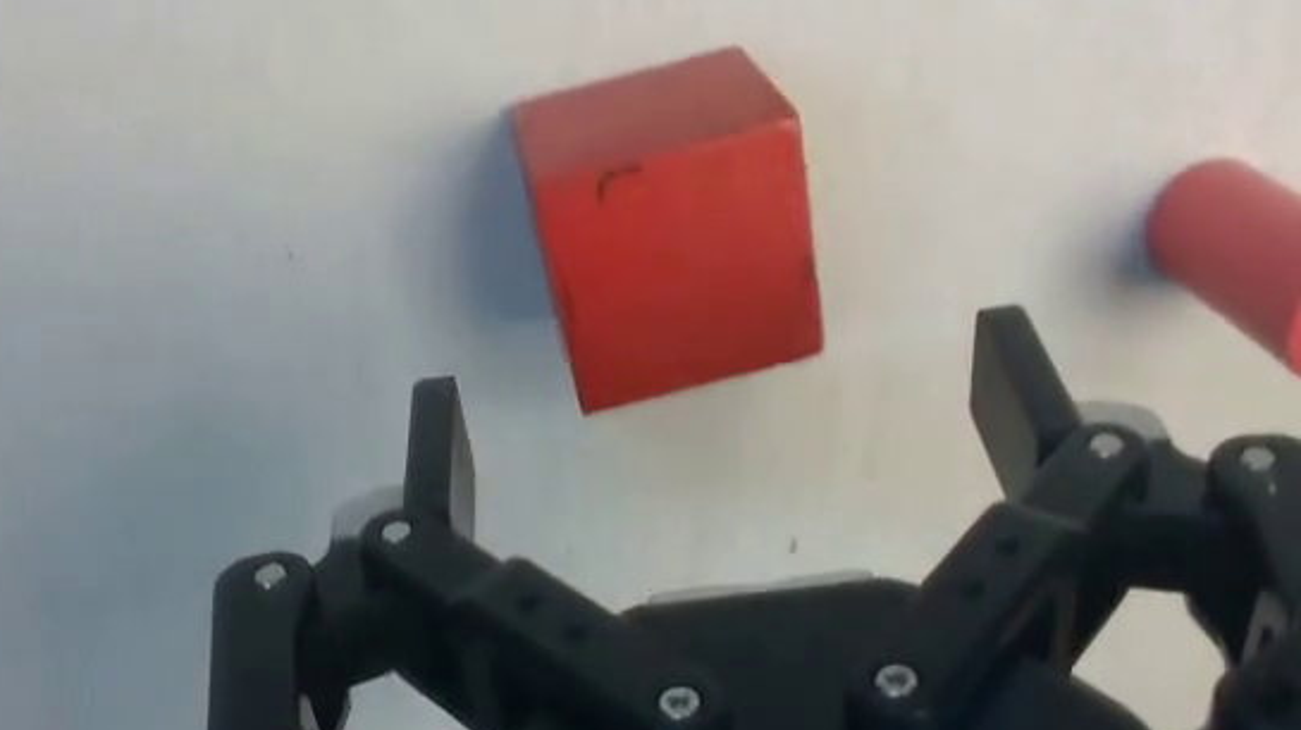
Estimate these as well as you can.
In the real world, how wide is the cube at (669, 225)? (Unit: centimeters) about 4.9 cm
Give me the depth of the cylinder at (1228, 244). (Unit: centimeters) about 30.6 cm
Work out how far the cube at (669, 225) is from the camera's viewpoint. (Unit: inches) about 10.4 in
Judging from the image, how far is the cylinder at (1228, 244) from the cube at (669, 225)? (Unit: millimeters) about 127 mm
